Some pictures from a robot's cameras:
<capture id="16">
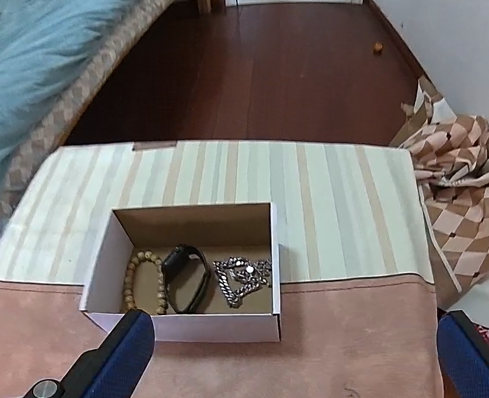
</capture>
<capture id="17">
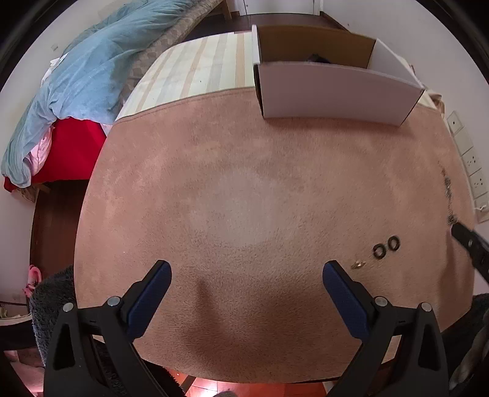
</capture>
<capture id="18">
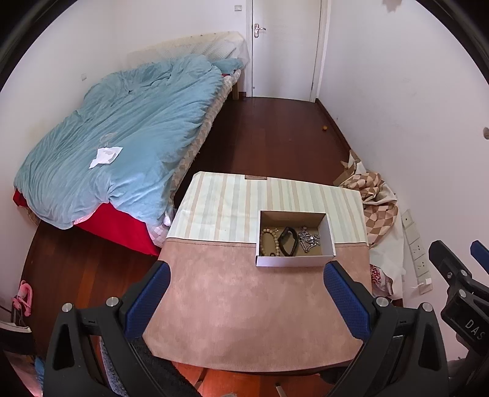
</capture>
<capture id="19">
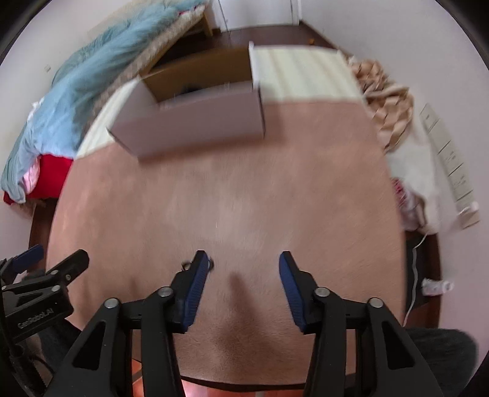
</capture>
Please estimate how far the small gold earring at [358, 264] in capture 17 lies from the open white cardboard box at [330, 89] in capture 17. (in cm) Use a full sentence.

Measured in 3D, the distance from the small gold earring at [358, 264] in capture 17 to the open white cardboard box at [330, 89] in capture 17 is 15.5 centimeters.

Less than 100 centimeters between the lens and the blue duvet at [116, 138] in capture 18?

yes

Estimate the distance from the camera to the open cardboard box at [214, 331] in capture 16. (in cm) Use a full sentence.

The open cardboard box at [214, 331] in capture 16 appears at a camera distance of 30.4 centimeters.

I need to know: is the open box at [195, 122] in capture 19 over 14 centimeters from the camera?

yes

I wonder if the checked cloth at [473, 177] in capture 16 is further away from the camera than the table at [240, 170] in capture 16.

yes

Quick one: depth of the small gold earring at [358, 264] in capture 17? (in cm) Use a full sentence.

The small gold earring at [358, 264] in capture 17 appears at a camera distance of 12.9 centimeters.

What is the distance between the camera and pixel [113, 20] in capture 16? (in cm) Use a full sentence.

The distance from the camera to pixel [113, 20] in capture 16 is 87.5 centimeters.

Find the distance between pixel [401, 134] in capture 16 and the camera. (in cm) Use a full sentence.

The z-distance from the camera to pixel [401, 134] in capture 16 is 91.2 centimeters.

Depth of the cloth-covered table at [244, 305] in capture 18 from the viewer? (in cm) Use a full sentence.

Judging by eye, the cloth-covered table at [244, 305] in capture 18 is 37.8 centimeters from the camera.

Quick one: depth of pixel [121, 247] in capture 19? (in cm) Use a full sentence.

In camera coordinates, pixel [121, 247] in capture 19 has a depth of 18.5 centimeters.

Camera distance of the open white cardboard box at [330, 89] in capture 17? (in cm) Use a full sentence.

The open white cardboard box at [330, 89] in capture 17 appears at a camera distance of 13.2 centimeters.

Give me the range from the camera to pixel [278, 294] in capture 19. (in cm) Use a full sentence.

The estimated depth of pixel [278, 294] in capture 19 from the camera is 14.2 centimeters.

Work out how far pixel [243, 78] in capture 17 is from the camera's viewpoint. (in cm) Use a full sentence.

The z-distance from the camera to pixel [243, 78] in capture 17 is 21.1 centimeters.

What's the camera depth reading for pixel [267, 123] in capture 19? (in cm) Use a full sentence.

Looking through the camera, pixel [267, 123] in capture 19 is about 20.8 centimeters away.

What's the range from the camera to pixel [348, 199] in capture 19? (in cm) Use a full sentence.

The distance from the camera to pixel [348, 199] in capture 19 comes out to 15.9 centimeters.

